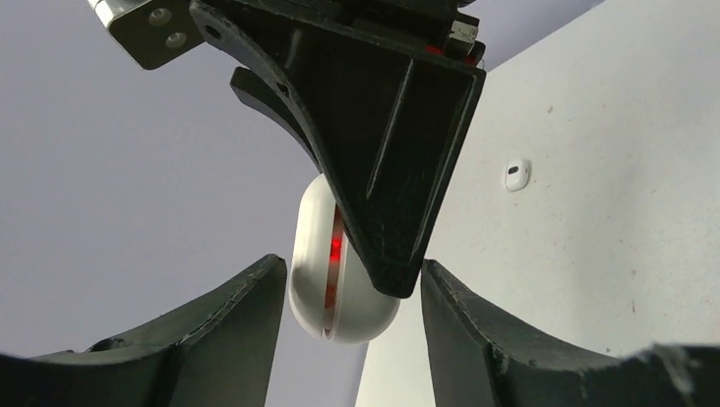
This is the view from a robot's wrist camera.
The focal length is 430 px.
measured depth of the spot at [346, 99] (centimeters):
14.4
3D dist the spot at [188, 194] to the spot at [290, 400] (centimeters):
40.6
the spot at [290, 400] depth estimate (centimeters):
74.7
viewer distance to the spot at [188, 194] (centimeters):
73.4
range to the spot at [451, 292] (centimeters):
10.6
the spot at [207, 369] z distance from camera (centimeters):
7.9
